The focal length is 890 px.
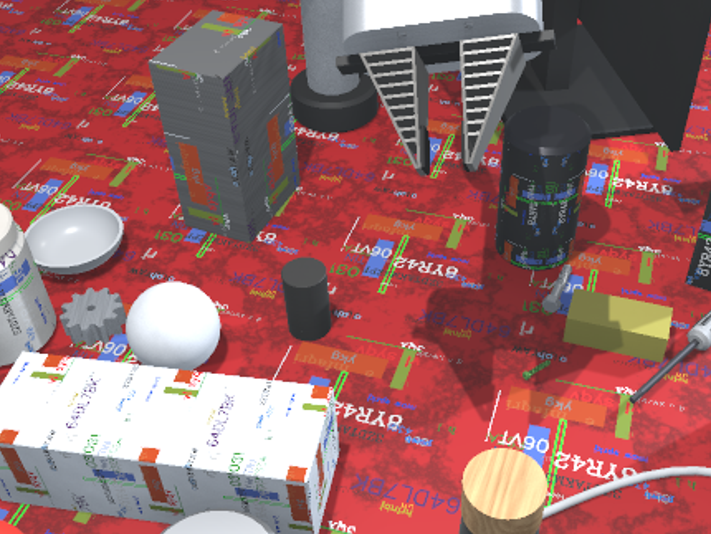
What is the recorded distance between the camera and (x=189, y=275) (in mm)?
749

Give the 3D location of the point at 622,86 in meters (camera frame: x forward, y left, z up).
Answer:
(0.922, -0.279, 0.188)

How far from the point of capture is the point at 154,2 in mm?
1130

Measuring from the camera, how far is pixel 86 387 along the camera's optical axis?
1.878 ft

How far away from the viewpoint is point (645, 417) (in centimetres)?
61.5

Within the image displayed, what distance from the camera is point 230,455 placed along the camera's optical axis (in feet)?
1.730

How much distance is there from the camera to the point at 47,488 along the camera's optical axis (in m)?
0.571

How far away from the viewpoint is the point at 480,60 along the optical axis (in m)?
0.448

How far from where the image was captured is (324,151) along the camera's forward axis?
2.870 ft

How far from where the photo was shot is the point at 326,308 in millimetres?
674
